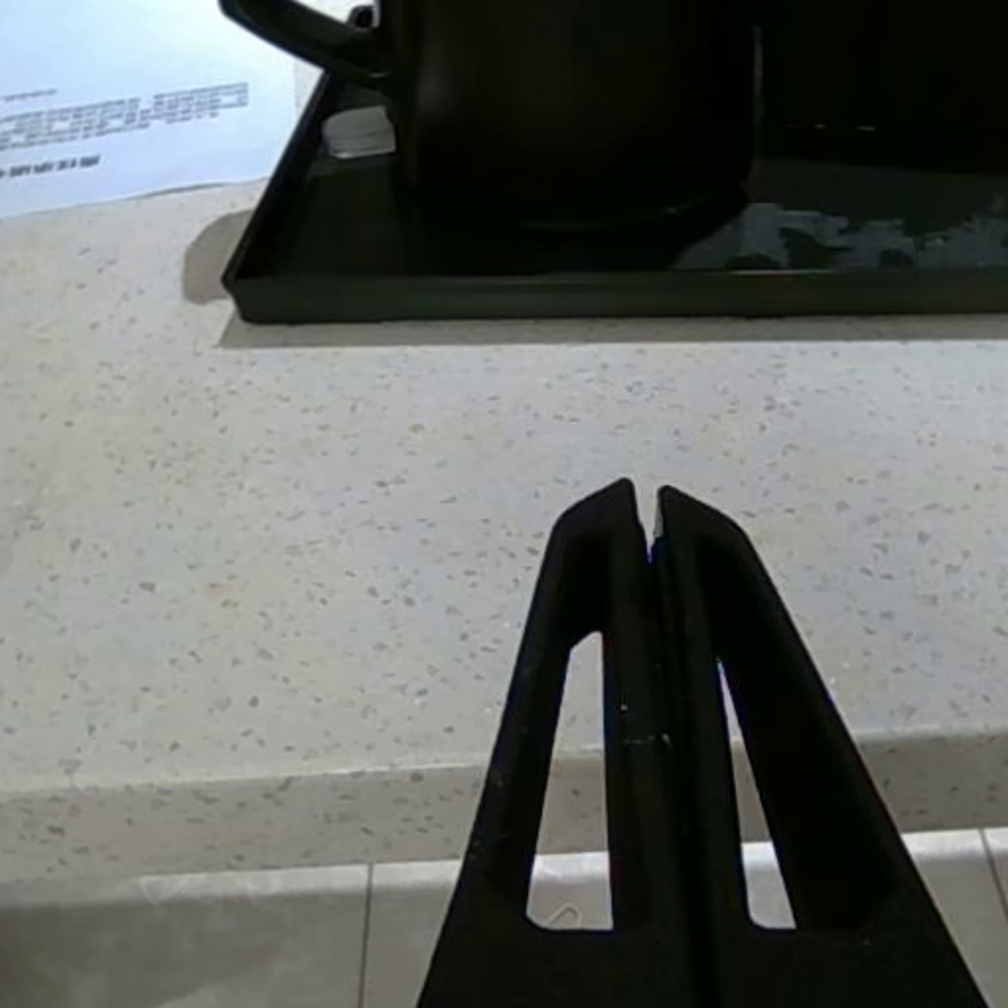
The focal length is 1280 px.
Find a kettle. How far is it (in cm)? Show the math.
Position in the image: (557, 46)
Edges: (287, 51), (752, 51)
Apparent size = 752 - 287 = 465 px
Physical size ≈ 16.1 cm
Depth = focal length × physical size / apparent size = 1280 × 16.1 / 465 = 44.3 cm
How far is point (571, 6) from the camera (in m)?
0.401
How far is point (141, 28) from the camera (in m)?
0.632
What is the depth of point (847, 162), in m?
0.477
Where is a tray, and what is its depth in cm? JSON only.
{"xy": [863, 233], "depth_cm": 44.2}
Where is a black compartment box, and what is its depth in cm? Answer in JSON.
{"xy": [941, 46], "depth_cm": 45.7}
